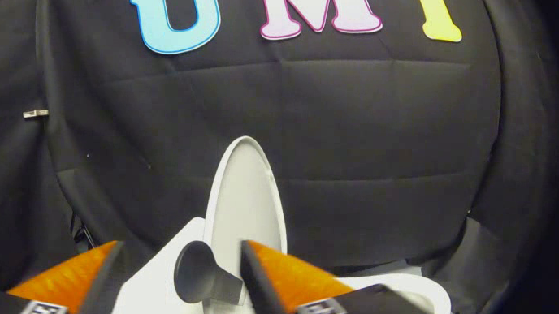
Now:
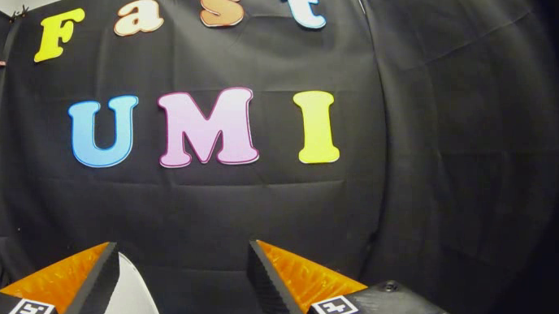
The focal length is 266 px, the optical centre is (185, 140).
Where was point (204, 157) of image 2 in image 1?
[317, 25]
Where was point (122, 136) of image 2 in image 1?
[205, 11]
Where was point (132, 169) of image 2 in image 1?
[226, 50]
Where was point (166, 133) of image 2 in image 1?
[262, 1]
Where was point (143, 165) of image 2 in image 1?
[239, 42]
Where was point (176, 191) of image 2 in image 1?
[287, 69]
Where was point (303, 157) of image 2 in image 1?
[428, 32]
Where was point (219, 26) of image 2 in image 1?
out of view
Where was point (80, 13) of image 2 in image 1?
out of view
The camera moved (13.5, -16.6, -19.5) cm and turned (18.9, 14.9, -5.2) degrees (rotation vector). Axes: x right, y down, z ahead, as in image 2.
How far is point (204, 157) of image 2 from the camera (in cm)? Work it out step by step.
Match in image 1: (317, 25)
Lens distortion: too large to triangulate
Depth ≈ 93.5 cm
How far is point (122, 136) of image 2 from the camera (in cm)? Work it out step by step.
Match in image 1: (205, 11)
Lens distortion: too large to triangulate
Depth ≈ 100.2 cm
